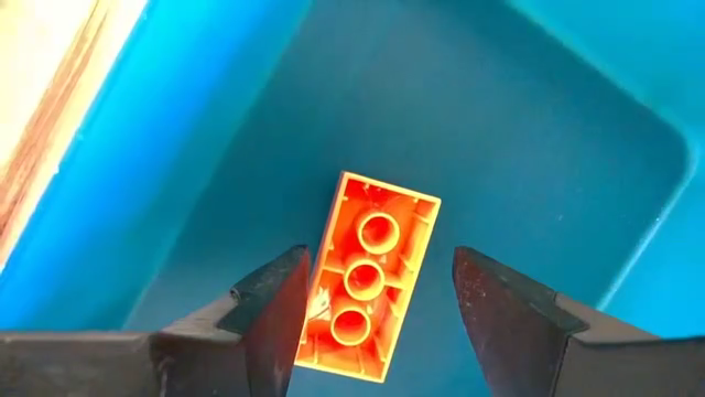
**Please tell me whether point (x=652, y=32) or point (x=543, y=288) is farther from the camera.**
Point (x=652, y=32).

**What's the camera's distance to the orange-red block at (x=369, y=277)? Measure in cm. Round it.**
12 cm.

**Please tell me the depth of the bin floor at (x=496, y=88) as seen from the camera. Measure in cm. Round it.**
14 cm.

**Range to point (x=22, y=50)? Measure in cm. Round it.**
12 cm.

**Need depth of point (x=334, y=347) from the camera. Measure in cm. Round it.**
13 cm.

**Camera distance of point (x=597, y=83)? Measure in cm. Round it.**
14 cm.

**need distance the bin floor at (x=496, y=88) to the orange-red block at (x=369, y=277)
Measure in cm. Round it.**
9 cm.

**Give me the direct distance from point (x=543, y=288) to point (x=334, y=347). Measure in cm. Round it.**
8 cm.

